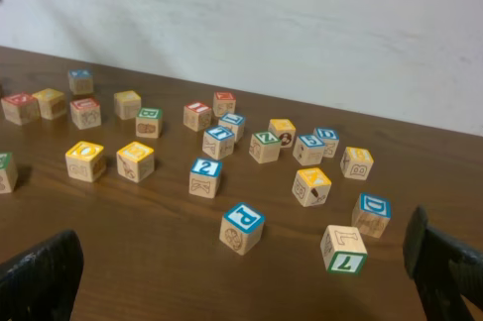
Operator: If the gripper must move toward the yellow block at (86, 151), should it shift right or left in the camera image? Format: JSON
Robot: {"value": "left"}
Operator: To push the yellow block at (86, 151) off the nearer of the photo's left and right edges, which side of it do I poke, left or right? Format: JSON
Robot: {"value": "right"}
